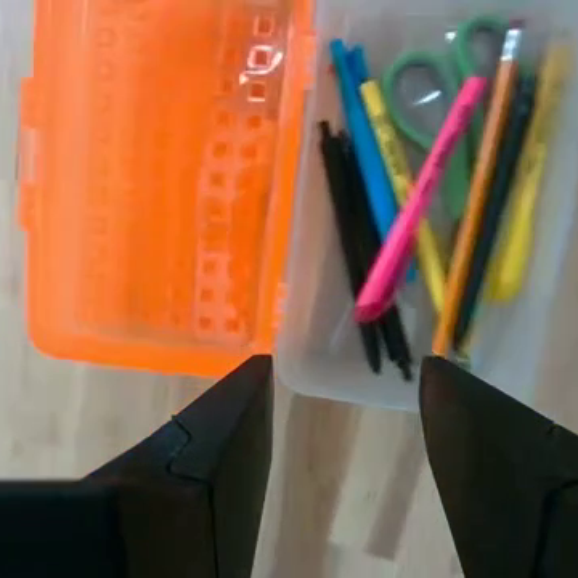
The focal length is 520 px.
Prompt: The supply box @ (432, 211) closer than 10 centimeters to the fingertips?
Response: No

